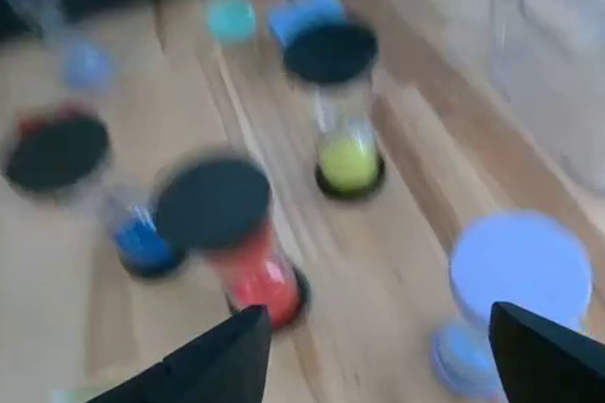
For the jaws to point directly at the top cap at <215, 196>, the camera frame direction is up.
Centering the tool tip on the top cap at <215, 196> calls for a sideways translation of 6.1 cm to the left.
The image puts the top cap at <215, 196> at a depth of 16.9 cm.
